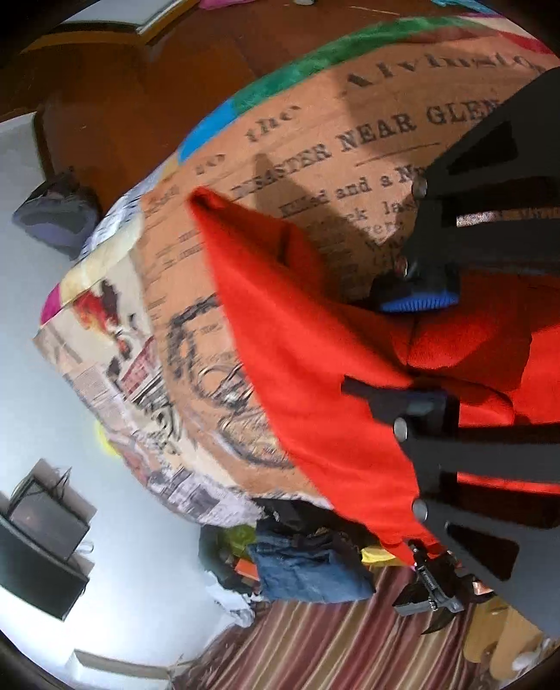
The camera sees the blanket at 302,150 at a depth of 4 inches.
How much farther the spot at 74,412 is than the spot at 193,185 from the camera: 34 inches.
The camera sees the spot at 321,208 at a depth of 5 inches.
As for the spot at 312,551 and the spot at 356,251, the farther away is the spot at 312,551.
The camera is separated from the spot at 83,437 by 40 inches.
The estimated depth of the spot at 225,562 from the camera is 51 inches.
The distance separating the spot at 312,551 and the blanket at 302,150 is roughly 21 inches.
